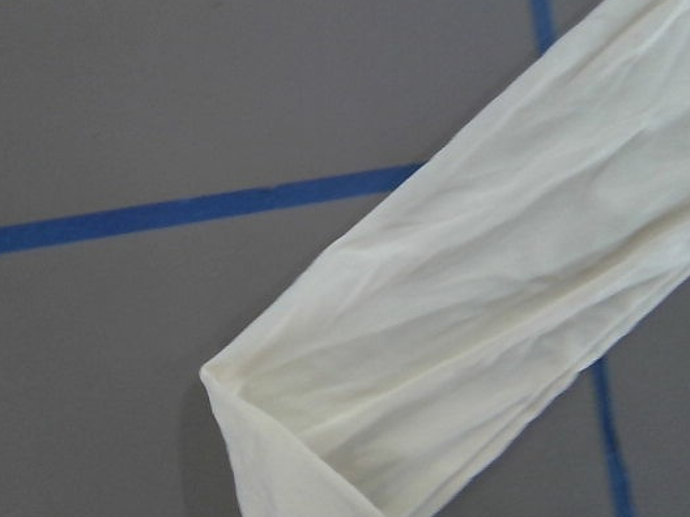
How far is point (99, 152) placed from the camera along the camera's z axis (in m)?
0.232

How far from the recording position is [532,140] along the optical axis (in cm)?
26.9

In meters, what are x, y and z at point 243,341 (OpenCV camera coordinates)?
(-0.039, 0.032, 0.234)

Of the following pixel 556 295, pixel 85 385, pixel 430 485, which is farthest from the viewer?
pixel 556 295

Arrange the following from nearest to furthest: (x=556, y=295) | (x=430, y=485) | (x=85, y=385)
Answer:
(x=85, y=385), (x=430, y=485), (x=556, y=295)

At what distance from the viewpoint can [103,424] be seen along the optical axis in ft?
0.735

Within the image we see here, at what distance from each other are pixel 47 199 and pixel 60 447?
0.303 ft

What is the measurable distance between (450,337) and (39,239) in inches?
6.50

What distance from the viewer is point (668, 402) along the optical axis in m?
0.277

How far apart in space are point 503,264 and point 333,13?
0.419 feet

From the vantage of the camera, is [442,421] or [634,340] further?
[634,340]

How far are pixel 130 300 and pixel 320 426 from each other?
0.088 meters

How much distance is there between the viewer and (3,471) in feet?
0.706

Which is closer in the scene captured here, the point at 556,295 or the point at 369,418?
the point at 369,418

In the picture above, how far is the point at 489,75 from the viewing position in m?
0.272

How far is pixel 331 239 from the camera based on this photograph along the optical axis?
0.819ft

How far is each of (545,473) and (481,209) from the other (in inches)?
4.63

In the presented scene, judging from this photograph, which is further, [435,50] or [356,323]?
[435,50]

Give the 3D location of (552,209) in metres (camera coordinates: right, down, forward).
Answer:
(0.090, -0.021, 0.267)

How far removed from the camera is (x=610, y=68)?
0.924 feet

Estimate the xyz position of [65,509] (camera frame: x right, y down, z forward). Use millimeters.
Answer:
(-102, 92, 218)

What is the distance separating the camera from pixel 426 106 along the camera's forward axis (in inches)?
10.40

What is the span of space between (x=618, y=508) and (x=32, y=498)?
24.1 centimetres
